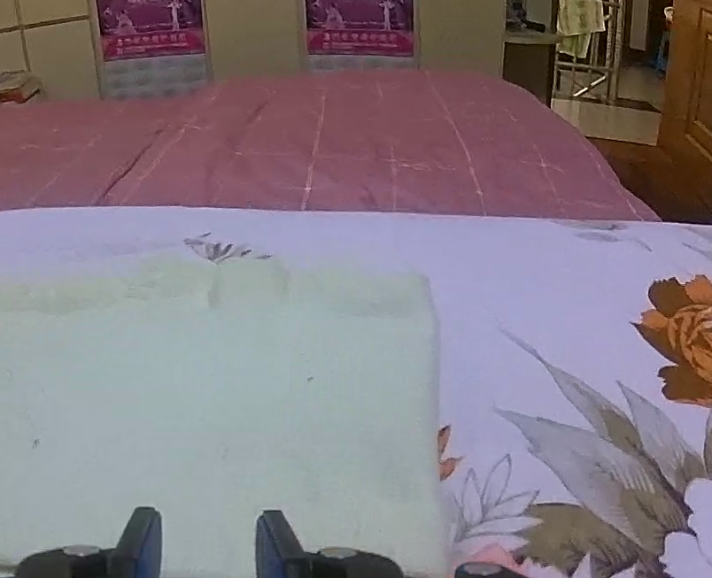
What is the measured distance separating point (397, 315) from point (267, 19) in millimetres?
2323

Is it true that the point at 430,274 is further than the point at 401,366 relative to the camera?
Yes

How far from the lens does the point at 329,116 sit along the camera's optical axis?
1502mm

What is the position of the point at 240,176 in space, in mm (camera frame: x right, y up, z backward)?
(-200, 202, -1154)

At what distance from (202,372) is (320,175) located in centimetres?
94.9

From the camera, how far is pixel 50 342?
26.1 cm

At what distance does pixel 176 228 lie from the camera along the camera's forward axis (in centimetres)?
36.5

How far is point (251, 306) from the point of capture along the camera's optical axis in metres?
0.292

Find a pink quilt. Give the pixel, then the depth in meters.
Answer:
[270, 140], 1.328 meters

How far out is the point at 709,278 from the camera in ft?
1.173

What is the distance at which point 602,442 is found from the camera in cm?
24.1

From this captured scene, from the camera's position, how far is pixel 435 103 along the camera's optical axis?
5.426 ft

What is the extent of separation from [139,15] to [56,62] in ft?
1.275

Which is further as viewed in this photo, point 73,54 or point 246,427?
point 73,54

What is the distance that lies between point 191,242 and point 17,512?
7.50 inches

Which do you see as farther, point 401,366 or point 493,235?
point 493,235

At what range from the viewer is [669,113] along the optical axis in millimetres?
3199

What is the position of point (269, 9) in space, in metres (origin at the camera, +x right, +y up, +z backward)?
(-0.280, 1.062, -2.328)
